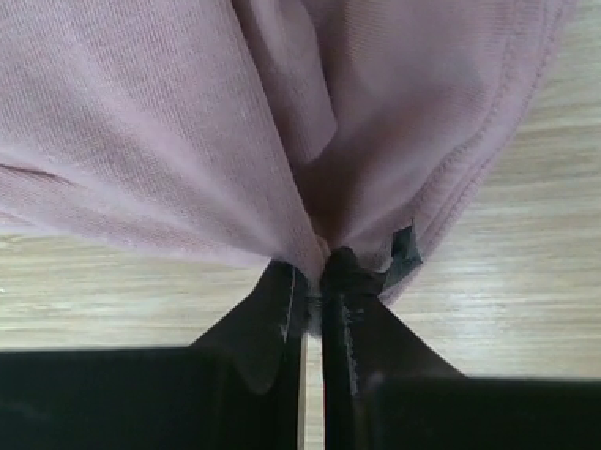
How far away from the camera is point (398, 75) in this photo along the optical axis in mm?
125

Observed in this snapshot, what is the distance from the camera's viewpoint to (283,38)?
4.82 inches

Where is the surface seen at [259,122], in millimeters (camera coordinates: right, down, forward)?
(-9, -22, 132)

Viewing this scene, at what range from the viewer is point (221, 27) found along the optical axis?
0.122 metres

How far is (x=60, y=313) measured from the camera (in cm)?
20.4

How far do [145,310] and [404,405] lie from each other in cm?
16.2

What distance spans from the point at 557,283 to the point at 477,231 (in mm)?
26

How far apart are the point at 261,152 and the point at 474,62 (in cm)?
4.9

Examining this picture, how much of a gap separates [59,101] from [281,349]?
8.8 centimetres

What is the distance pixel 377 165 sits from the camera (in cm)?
13.6

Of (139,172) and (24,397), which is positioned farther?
(139,172)

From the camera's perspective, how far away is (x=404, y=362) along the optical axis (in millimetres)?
82

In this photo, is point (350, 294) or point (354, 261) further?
point (354, 261)

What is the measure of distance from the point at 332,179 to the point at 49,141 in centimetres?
6.7

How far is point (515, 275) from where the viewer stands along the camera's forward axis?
0.153 metres

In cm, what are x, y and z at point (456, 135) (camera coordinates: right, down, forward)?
(3.3, -1.9, 12.9)

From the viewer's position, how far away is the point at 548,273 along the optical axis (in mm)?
150

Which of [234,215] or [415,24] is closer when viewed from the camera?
[415,24]

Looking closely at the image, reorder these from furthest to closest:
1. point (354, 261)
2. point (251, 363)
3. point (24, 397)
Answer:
1. point (354, 261)
2. point (251, 363)
3. point (24, 397)

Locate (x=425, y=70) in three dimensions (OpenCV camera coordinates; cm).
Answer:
(2.5, -3.1, 12.2)

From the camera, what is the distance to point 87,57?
13.2cm

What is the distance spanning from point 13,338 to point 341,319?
6.26 inches

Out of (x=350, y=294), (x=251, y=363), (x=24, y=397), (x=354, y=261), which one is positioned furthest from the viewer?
(x=354, y=261)
